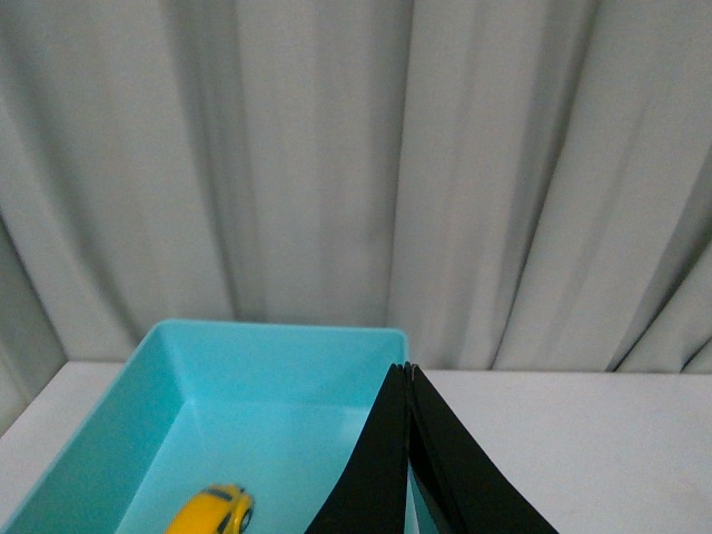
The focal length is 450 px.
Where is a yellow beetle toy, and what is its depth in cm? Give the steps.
Pixel: (211, 511)
Endpoints: (181, 508), (251, 508)
Apparent size = 251 - 181 = 70 px
Physical size ~ 5.6 cm
Depth = focal length * physical size / apparent size = 450 * 5.6 / 70 = 36.0 cm
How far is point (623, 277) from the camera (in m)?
0.42
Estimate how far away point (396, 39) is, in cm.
32.5
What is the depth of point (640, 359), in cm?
50.2
